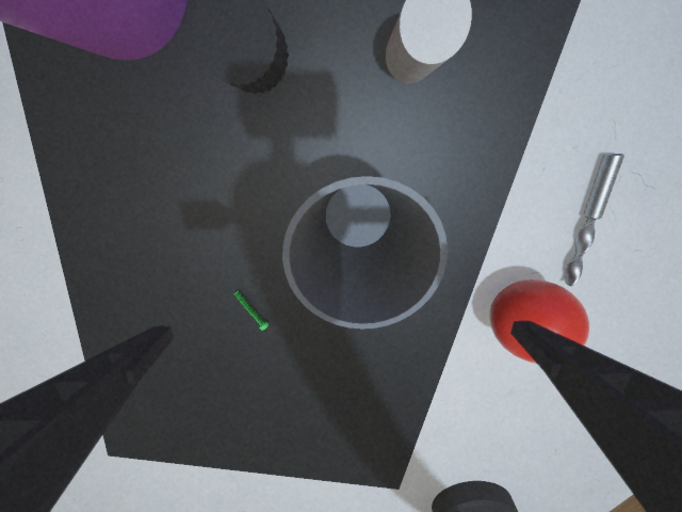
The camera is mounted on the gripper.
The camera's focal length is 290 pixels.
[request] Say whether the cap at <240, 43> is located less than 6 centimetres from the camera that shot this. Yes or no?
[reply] No
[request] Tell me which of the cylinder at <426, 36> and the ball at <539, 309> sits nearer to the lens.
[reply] The cylinder
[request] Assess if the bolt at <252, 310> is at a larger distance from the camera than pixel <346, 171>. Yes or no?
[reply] Yes
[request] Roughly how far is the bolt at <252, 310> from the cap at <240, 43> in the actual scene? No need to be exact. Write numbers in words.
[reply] Seventeen centimetres
